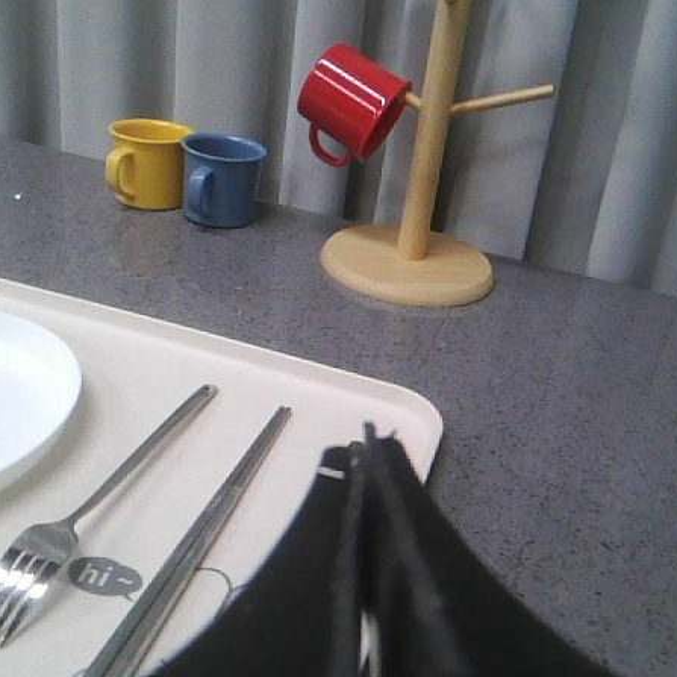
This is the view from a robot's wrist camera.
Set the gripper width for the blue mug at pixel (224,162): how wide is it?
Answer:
around 2.6 in
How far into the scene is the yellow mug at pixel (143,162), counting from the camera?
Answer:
around 26.2 in
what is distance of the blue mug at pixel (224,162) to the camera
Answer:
around 24.9 in
